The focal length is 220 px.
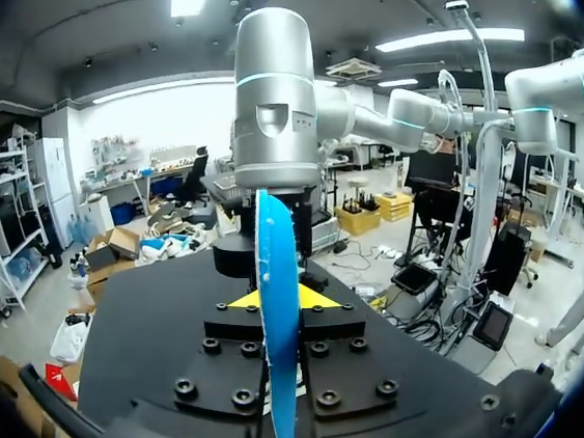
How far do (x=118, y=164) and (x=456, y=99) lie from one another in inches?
203.39

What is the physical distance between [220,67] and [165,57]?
1.194 metres

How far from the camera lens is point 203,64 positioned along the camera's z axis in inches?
129.67

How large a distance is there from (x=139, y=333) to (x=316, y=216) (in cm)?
184.6

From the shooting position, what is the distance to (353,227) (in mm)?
2377

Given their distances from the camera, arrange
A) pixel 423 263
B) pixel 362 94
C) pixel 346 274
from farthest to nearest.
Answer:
pixel 362 94, pixel 346 274, pixel 423 263

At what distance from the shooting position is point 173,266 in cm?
65.1

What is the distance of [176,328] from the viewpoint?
15.88 inches

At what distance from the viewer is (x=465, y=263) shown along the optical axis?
2.725 ft

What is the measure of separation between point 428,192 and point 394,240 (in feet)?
2.908

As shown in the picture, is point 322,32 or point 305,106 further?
point 322,32

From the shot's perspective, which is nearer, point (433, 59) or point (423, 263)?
point (423, 263)

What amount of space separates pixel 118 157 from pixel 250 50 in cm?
489.7

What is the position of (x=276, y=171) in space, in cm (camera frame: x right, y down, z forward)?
(-1.5, -4.5, 20.7)

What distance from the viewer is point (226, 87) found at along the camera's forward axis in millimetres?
4126

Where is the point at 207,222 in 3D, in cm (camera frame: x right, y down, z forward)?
(-62.8, 3.2, 156.4)

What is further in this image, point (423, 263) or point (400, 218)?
point (400, 218)

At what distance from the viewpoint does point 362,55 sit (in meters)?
3.973

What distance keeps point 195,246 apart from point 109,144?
13.641 ft

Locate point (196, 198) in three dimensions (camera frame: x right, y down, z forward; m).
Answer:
(-1.652, -0.338, 3.545)

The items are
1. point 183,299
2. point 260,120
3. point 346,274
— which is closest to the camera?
point 260,120

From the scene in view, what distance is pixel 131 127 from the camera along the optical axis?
3.354 metres

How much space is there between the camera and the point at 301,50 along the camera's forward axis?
0.193 metres
